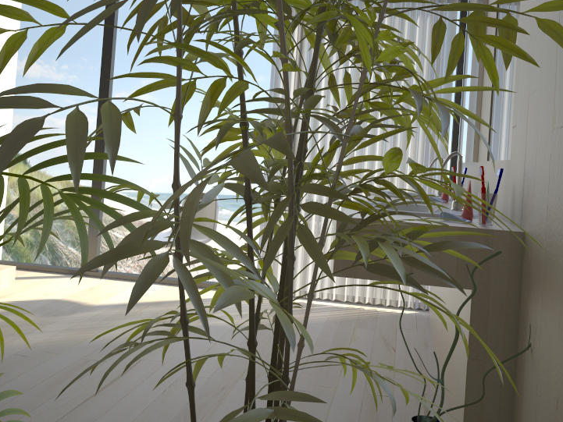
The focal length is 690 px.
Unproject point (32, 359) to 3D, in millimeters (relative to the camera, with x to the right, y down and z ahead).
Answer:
(-1064, 629, 3050)

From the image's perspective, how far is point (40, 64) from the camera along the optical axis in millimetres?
13906

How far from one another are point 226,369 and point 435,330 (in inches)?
45.2

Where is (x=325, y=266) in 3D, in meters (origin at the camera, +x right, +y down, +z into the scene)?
(0.05, 0.06, 0.76)

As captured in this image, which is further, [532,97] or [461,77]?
[532,97]

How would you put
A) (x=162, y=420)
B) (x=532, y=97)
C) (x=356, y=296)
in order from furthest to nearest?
(x=356, y=296) → (x=162, y=420) → (x=532, y=97)

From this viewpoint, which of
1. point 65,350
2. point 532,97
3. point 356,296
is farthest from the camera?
point 356,296

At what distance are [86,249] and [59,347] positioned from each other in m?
2.52

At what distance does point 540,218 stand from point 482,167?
0.36 metres

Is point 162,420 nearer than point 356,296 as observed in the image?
Yes

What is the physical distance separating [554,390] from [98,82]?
14.0 m

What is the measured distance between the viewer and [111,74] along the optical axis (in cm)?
489

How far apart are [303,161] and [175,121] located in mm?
192

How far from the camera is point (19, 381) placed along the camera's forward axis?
2772 mm

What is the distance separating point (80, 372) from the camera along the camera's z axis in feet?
9.58

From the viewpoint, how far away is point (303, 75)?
453 cm

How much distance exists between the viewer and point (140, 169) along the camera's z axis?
14.9m

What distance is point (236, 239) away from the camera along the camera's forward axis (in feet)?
50.0

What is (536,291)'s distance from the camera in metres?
1.75

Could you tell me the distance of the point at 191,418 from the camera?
0.98 meters

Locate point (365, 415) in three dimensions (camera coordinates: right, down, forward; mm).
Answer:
(312, 756, 2654)

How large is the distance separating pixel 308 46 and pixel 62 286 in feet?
7.39

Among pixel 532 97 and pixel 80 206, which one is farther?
pixel 532 97
